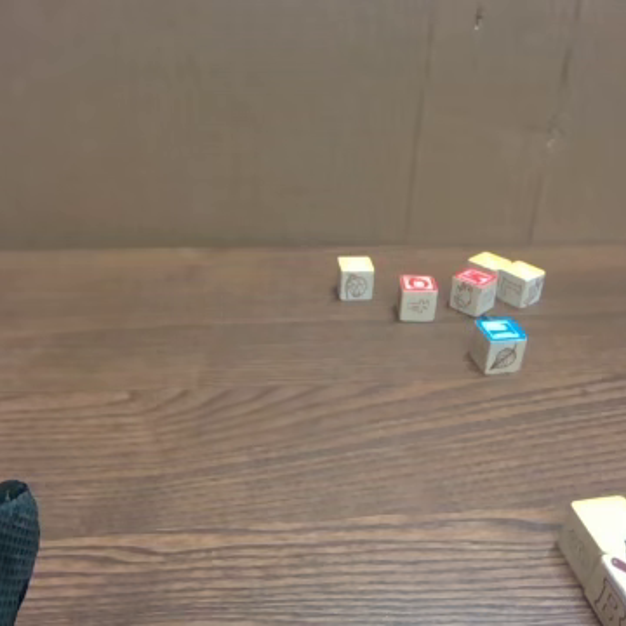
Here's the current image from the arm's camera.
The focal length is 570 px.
- How wide is the pale block at pixel (x=499, y=341) from the gripper's point of view?
- ~38 mm
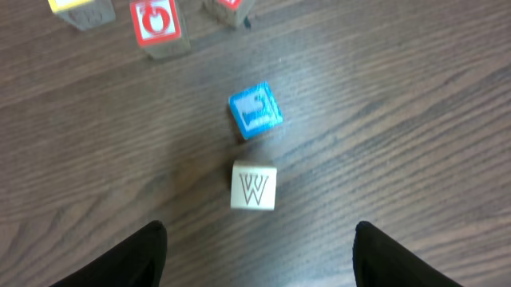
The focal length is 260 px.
- How wide is the blue-printed cube at pixel (x=254, y=107) from the gripper's point of view?
- ~29 mm
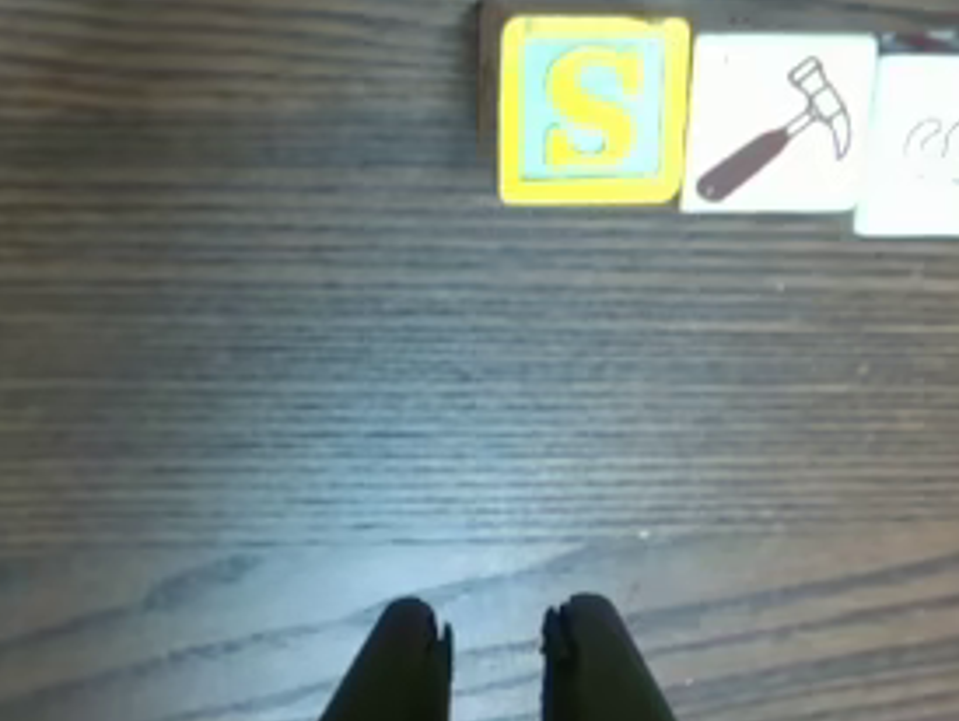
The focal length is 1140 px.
- How wide is the block at pixel (x=782, y=82) from the gripper's point of view?
- ~29 mm
